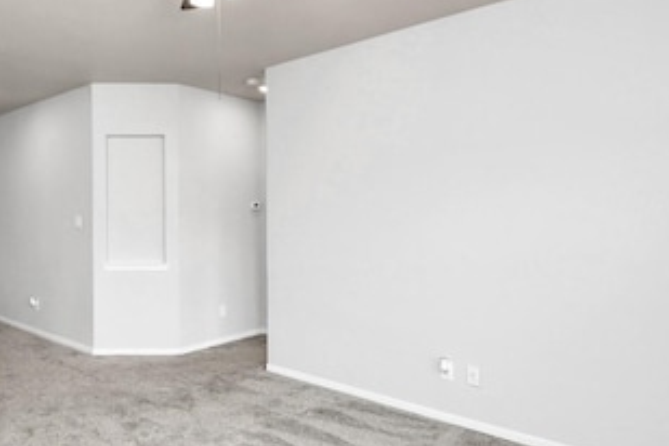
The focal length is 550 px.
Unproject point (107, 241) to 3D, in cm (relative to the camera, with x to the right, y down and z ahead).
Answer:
(-225, 18, 508)

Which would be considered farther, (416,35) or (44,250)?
(44,250)

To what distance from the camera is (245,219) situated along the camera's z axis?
19.3 ft

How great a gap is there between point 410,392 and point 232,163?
9.49ft

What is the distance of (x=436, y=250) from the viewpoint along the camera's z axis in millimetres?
4006

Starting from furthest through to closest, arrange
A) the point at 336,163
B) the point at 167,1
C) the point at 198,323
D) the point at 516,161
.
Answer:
the point at 198,323 → the point at 336,163 → the point at 516,161 → the point at 167,1

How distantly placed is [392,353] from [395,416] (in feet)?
1.42

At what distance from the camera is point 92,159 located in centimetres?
496

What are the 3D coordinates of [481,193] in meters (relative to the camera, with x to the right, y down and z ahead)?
(0.86, -0.19, 3.83)

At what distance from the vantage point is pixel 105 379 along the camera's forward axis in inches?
168

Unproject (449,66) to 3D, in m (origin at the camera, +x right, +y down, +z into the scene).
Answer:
(0.68, -1.03, 3.91)

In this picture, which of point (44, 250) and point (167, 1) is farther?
point (44, 250)

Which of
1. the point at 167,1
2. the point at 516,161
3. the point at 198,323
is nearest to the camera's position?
the point at 167,1

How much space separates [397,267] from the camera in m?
4.18

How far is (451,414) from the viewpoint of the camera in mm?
3955

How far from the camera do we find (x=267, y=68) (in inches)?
190

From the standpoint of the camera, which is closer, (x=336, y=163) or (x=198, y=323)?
(x=336, y=163)

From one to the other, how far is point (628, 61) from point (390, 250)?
174cm

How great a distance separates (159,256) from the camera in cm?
520

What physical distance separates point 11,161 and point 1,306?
187cm

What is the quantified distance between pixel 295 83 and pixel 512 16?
1.70 metres

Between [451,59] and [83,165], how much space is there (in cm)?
343

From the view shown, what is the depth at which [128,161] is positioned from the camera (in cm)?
510
